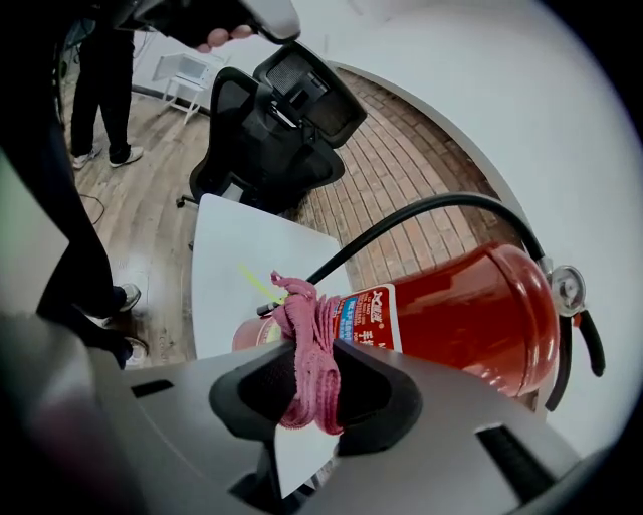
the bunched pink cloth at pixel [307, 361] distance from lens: 9.1 centimeters.
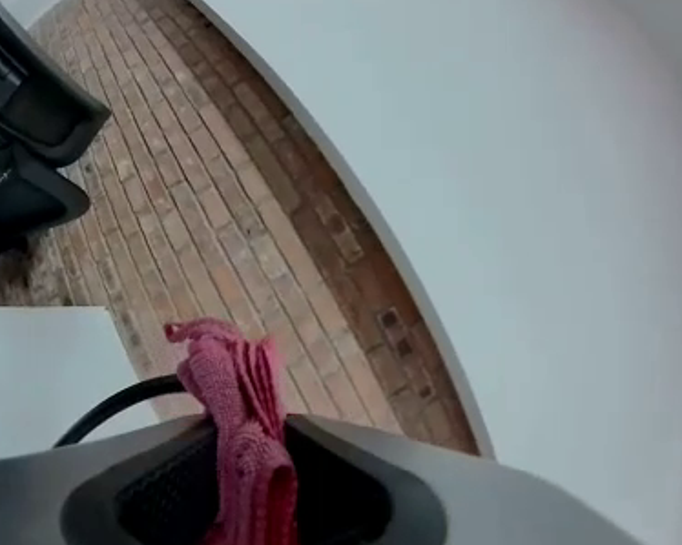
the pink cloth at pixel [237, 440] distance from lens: 8.4 centimeters.
